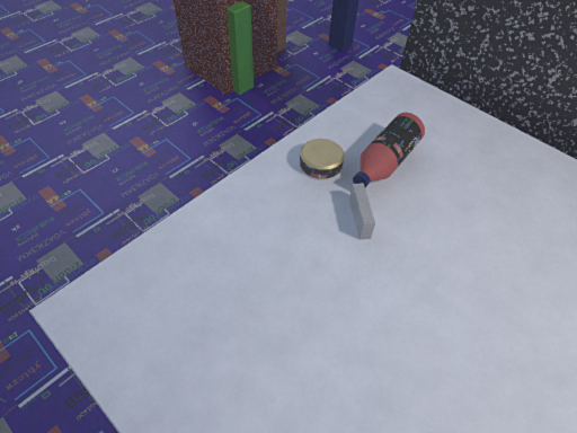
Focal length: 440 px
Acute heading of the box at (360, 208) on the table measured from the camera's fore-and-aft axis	9°
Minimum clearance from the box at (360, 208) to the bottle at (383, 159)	0.7 cm
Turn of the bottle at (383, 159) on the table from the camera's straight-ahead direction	35°
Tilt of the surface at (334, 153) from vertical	90°
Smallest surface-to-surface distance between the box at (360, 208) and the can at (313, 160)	6.0 cm
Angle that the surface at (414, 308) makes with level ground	0°
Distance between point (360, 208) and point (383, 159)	11.4 cm
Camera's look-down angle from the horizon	52°
